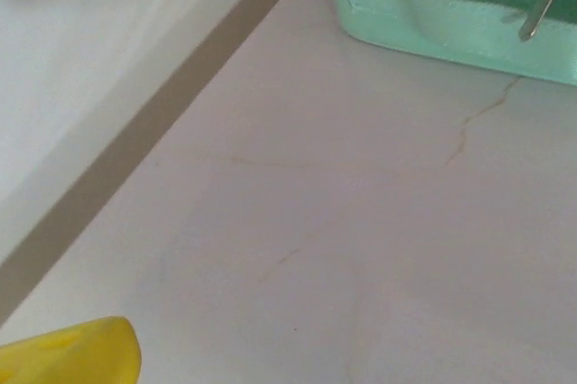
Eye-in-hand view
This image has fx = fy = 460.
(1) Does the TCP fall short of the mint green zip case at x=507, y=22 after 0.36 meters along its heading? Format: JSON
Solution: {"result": false}
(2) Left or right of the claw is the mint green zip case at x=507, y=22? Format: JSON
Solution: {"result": "right"}
